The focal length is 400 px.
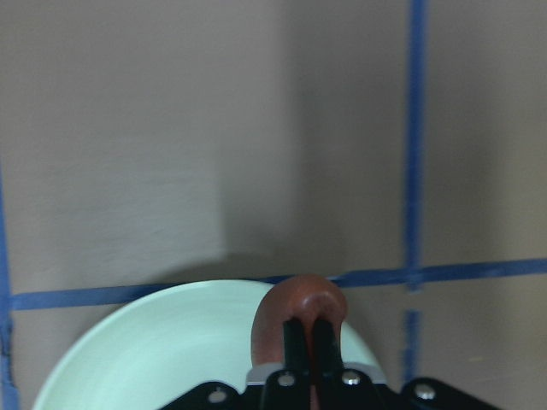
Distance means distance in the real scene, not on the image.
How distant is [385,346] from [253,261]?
0.113 meters

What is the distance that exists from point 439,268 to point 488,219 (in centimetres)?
5.1

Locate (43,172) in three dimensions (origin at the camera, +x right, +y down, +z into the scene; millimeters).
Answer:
(-150, -22, 256)

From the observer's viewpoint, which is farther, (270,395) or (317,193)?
(317,193)

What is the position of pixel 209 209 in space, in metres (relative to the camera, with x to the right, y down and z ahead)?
(-0.045, 0.002, 0.268)

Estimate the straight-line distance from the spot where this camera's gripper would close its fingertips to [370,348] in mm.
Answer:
140

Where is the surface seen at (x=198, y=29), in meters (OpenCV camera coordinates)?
(-0.051, -0.116, 0.260)

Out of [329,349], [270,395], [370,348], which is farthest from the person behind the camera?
[370,348]

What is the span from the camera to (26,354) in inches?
9.95

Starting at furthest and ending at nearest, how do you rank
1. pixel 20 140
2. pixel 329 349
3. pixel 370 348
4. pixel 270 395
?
pixel 370 348 > pixel 20 140 > pixel 329 349 > pixel 270 395

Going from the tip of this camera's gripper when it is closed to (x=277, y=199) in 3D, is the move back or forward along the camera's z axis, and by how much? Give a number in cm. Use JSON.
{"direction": "forward", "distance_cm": 11.2}

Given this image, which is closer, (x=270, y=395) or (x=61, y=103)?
(x=270, y=395)

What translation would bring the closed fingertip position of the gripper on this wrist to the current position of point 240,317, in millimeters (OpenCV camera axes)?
(-36, 16, 103)

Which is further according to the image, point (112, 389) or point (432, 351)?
point (432, 351)

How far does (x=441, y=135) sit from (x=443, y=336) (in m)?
0.146

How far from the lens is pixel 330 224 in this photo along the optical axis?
0.906ft

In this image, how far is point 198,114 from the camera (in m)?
0.263

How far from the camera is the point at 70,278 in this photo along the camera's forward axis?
258mm

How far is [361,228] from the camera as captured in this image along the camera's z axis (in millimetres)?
278

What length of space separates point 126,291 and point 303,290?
151 mm

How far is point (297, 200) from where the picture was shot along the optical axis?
273mm

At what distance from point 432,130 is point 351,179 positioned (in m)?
0.068

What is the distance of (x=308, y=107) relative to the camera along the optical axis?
10.66 inches

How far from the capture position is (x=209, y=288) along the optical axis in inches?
9.89

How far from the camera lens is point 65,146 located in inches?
10.09

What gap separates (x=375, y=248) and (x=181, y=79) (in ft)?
0.576

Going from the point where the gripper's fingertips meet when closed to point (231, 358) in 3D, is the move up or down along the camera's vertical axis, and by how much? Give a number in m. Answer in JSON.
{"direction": "down", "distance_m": 0.043}
